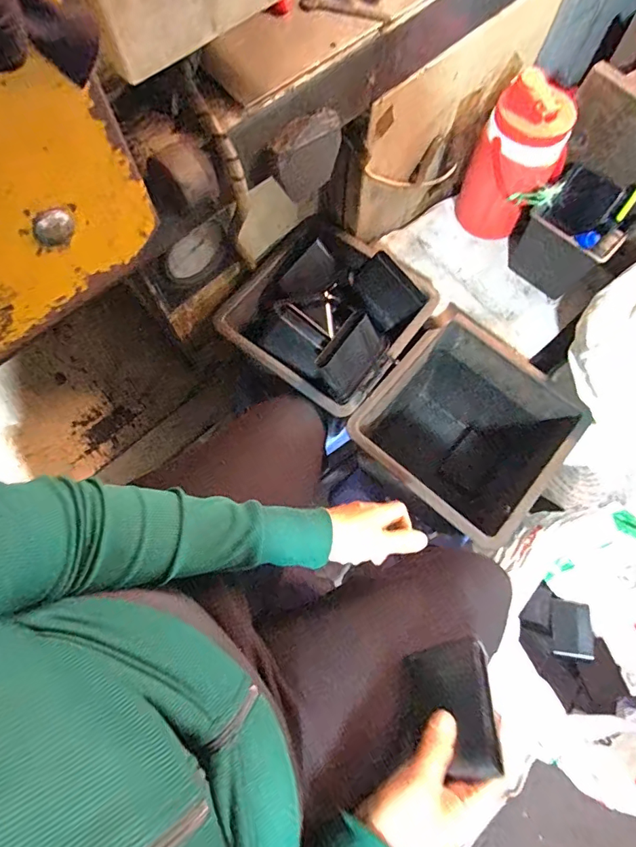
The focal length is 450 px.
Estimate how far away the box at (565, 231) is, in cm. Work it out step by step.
Opposite edges: (567, 164), (567, 293)
Actual size ≈ 20.5 cm
Apparent size = 293 - 164 = 129 px
Depth = focal length * actual size / apparent size = 450 * 20.5 / 129 = 71.5 cm
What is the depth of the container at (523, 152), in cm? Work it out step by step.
Opposite edges: (555, 83), (478, 238)
Actual size ≈ 27.1 cm
Apparent size = sqrt((555 - 478)^2 + (238 - 83)^2) = 173 px
Depth = focal length * actual size / apparent size = 450 * 27.1 / 173 = 70.5 cm
